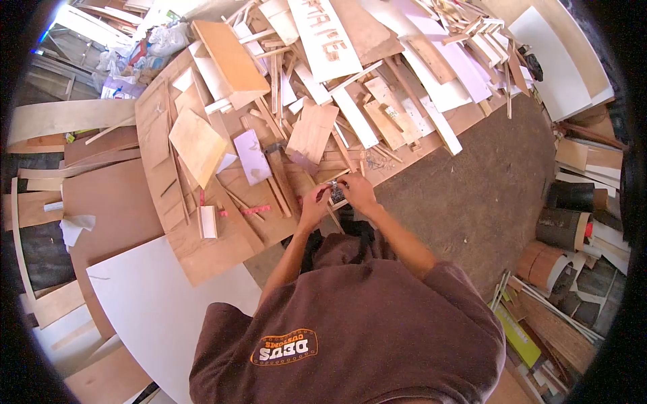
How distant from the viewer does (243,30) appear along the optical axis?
2.342 feet

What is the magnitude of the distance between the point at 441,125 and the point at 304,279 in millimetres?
655

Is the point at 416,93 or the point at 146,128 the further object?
the point at 146,128

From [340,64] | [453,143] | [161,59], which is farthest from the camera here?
[161,59]

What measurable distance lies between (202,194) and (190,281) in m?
0.46

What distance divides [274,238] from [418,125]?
66.2cm

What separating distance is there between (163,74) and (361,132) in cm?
115.6

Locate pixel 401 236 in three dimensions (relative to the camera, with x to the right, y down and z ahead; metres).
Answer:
(0.202, 0.106, 0.486)

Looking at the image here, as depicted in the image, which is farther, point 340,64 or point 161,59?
point 161,59

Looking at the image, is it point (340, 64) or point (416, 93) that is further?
point (416, 93)

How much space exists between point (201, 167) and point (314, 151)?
1.271 feet

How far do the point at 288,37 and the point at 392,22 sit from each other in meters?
0.47

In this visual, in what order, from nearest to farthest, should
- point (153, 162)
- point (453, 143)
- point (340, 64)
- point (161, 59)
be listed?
point (340, 64) → point (453, 143) → point (153, 162) → point (161, 59)

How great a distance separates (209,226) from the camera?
728mm

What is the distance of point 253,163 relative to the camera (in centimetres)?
69.8

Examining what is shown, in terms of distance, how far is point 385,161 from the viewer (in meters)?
0.69

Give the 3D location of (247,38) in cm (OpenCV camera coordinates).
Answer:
(-32.3, -68.6, 67.1)

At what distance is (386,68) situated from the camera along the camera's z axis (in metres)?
0.64

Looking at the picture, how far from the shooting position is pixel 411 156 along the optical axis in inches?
26.96

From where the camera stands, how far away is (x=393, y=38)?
51.4 cm

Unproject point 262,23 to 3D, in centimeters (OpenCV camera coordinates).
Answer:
(-28.4, -83.6, 71.7)

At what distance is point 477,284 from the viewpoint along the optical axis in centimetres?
124.9

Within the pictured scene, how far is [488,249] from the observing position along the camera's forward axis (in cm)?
127.0
